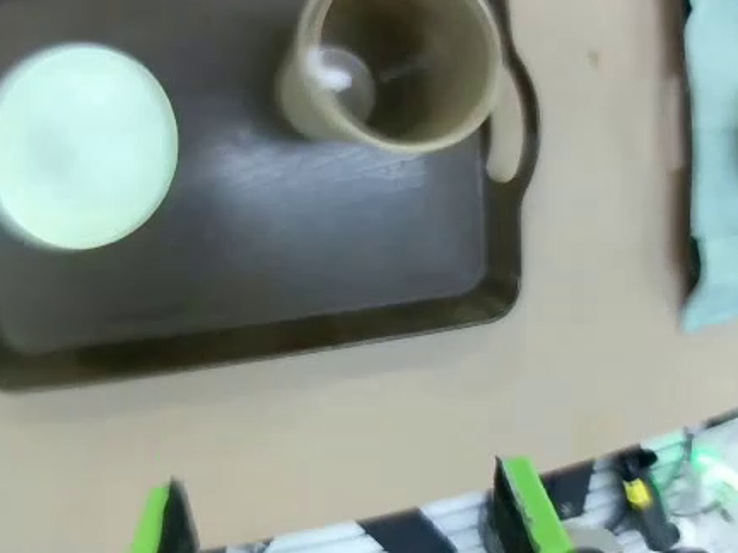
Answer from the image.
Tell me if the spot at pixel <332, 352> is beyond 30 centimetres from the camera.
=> yes
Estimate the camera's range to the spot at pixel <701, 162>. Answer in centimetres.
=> 49.2 centimetres
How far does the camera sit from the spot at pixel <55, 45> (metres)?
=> 0.346 metres
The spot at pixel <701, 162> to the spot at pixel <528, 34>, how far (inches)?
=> 7.9 inches
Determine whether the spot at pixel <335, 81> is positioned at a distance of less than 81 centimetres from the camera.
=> yes
